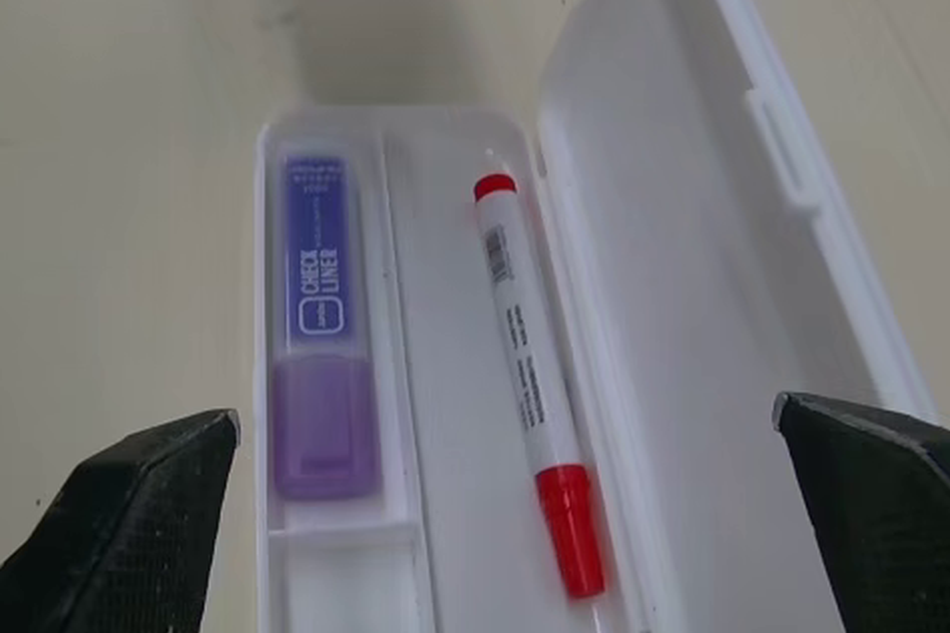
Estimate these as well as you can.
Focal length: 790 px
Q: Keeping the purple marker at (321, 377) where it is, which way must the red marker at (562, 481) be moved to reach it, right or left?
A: left
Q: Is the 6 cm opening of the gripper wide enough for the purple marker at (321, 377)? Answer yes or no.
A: Yes.
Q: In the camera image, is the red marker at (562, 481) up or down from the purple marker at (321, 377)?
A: down
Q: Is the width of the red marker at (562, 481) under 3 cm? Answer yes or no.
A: Yes.
